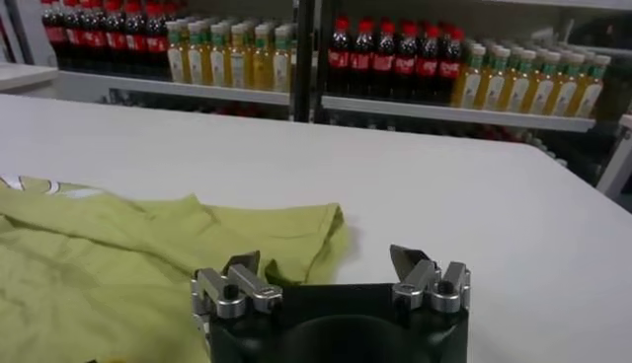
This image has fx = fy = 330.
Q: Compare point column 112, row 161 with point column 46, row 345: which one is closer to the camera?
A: point column 46, row 345
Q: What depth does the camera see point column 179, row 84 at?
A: around 1119 millimeters
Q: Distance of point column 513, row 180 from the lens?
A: around 486 millimeters
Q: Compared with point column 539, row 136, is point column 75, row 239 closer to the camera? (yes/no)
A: yes
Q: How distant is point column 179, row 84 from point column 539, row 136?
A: around 1358 millimeters
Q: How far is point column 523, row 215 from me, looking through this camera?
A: around 404 millimeters
